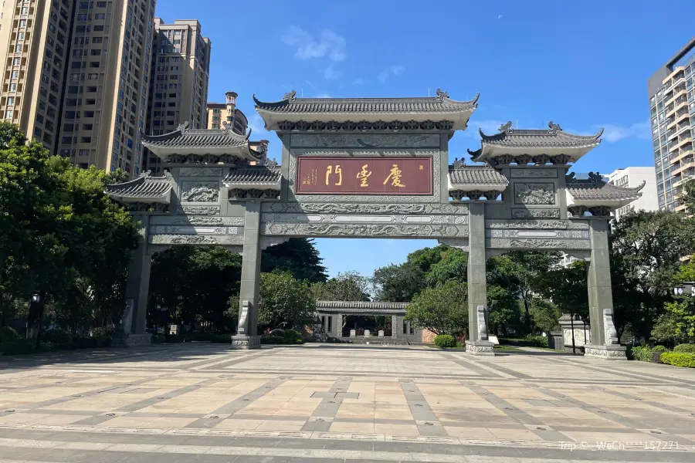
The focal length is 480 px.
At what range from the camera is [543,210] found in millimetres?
21234

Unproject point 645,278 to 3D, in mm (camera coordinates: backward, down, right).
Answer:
(-21031, 2070, 12975)

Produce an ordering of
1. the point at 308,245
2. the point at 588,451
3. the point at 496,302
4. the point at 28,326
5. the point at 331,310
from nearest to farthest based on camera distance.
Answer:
the point at 588,451, the point at 28,326, the point at 496,302, the point at 331,310, the point at 308,245

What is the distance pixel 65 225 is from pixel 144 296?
260 inches

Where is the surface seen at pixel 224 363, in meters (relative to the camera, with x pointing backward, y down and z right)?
(-14.56, 3.97, -3.72)

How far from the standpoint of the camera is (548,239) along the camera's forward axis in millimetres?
21000

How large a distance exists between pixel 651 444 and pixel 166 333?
26.4 meters

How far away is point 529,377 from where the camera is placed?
12297 millimetres

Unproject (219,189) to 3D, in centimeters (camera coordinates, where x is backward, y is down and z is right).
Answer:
(-2248, -196, -596)

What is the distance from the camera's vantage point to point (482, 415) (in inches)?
277

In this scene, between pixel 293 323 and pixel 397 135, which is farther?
pixel 293 323

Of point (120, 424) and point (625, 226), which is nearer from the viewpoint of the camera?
point (120, 424)

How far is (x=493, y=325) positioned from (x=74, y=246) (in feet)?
90.9

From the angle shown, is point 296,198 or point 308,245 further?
point 308,245

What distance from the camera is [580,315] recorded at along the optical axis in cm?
2347

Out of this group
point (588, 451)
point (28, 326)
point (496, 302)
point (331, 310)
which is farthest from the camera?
point (331, 310)

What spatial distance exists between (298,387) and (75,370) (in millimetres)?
6493

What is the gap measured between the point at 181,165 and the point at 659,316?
22030 mm

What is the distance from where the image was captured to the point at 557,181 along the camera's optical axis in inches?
850

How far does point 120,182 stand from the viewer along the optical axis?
26375 mm

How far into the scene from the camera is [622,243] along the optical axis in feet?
72.7

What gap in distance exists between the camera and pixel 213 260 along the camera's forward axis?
29281 mm

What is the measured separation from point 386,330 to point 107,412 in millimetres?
39530
